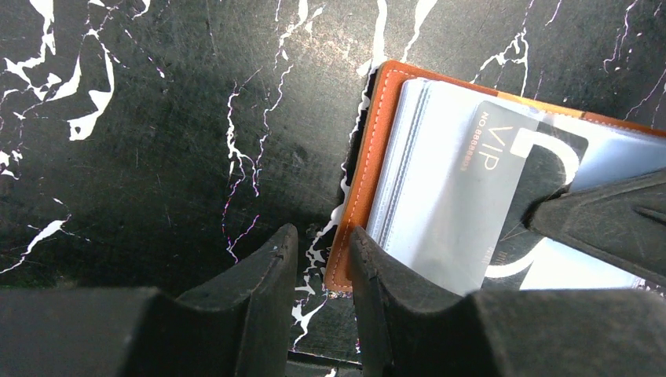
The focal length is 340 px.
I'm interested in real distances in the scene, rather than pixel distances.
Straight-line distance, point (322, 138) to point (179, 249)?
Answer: 0.08 m
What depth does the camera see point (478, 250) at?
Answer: 0.15 m
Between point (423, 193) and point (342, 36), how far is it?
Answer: 0.07 m
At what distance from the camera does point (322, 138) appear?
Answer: 0.14 m
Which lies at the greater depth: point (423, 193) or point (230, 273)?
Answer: Point (423, 193)
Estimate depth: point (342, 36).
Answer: 0.13 m
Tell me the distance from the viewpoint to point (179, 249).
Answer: 0.14 m
